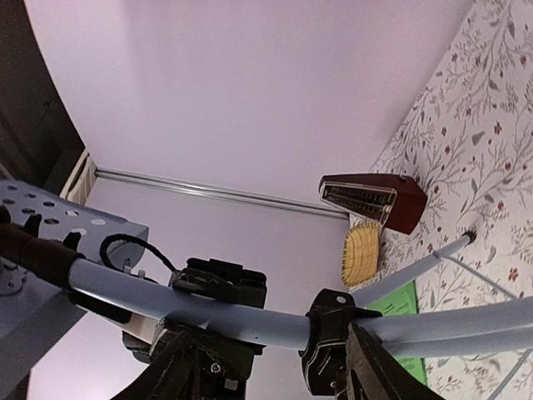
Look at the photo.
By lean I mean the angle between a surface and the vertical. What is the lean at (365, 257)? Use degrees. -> 83°
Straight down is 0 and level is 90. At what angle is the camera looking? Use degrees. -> 88°
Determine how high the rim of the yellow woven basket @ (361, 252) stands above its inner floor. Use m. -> 0.025 metres
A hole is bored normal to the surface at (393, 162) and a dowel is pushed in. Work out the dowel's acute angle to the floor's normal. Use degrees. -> 0°
